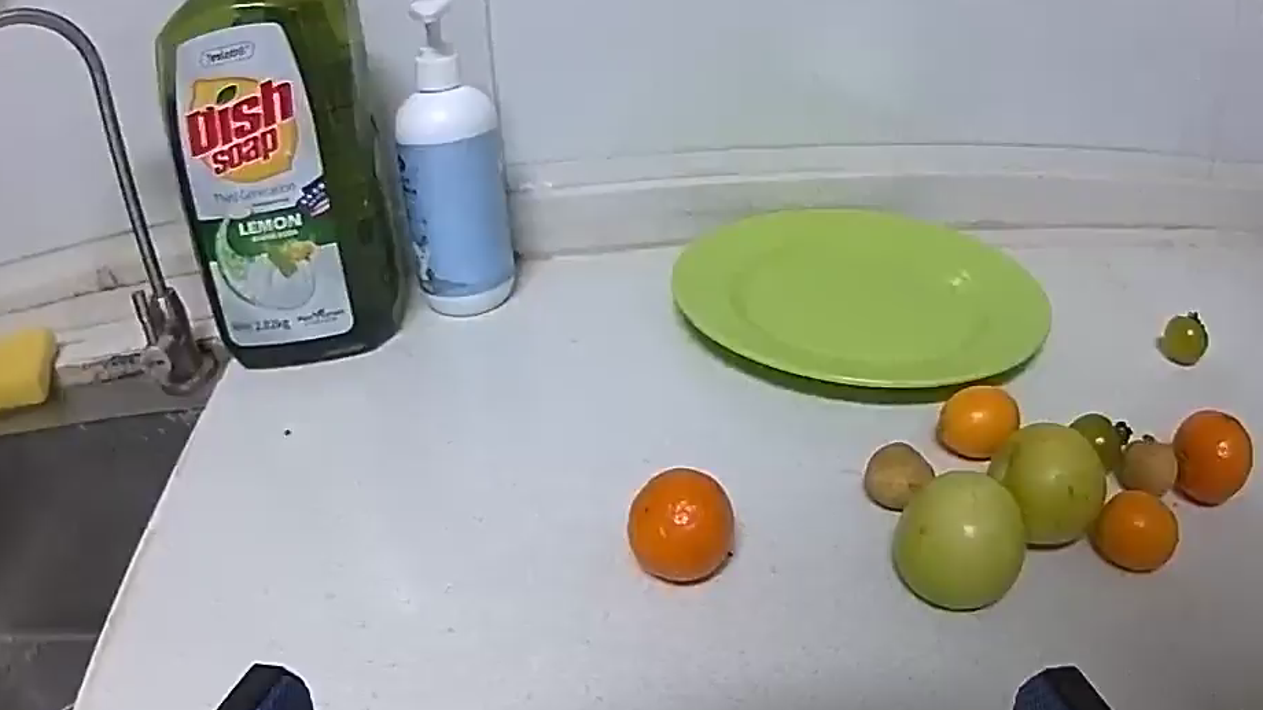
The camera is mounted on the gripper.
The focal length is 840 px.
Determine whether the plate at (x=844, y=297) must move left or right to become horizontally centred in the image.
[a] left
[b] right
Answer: a
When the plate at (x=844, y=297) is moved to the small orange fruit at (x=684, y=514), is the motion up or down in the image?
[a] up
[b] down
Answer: b
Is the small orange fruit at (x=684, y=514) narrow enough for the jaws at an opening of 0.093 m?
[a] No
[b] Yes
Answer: b
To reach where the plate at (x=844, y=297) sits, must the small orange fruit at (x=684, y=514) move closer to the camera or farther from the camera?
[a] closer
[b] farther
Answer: b
